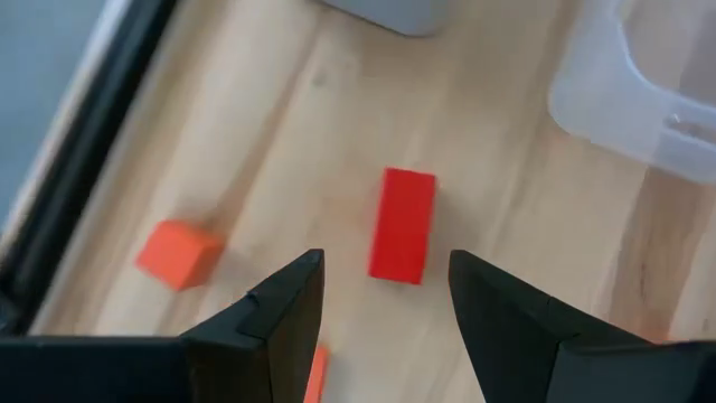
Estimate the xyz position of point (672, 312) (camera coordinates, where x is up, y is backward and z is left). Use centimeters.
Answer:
(-6.6, -21.8, -19.0)

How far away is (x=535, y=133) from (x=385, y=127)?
0.312 ft

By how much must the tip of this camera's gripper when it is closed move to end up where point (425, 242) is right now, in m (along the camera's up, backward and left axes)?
(-0.001, -0.086, -0.025)

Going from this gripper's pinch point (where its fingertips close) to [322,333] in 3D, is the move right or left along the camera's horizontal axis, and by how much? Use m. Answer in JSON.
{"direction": "left", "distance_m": 0.034}

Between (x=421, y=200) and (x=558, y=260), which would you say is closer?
(x=421, y=200)

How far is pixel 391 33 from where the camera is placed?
0.771 ft

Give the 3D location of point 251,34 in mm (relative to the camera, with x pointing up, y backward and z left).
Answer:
(113, -238, 73)

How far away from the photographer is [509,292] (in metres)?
0.078

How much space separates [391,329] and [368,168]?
10.1 centimetres

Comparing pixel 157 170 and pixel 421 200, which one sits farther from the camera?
pixel 157 170

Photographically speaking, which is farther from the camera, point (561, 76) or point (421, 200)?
point (561, 76)

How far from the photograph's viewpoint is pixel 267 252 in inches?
8.96

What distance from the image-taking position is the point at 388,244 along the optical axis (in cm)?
19.7

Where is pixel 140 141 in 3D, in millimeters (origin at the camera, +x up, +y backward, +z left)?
(41, -235, 144)

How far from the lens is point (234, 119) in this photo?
0.769ft

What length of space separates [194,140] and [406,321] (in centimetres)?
17.8

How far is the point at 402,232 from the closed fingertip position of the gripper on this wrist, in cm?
8.8

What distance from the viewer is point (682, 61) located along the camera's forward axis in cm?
22.9

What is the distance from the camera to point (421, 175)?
19.8 cm

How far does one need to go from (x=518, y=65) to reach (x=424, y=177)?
0.348 feet

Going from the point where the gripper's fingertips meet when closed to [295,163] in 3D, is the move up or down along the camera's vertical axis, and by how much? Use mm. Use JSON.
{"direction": "up", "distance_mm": 45}

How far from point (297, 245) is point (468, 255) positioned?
145 millimetres

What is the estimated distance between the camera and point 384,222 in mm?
198

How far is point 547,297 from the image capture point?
0.250ft
